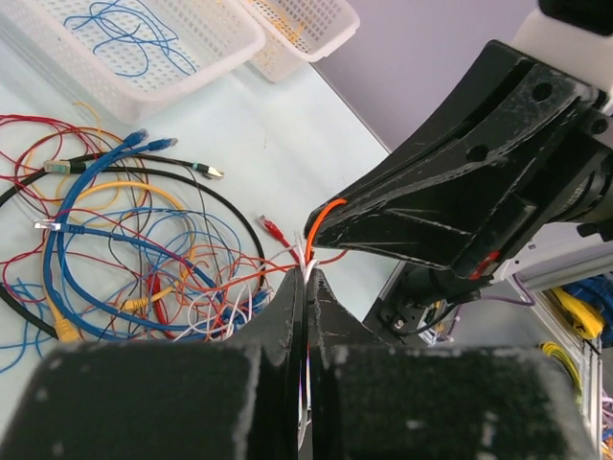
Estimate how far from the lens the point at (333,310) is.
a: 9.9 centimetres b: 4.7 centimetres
a
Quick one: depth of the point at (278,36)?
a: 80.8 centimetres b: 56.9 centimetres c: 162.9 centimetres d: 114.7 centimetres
b
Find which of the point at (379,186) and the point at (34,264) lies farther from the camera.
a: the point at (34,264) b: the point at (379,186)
a
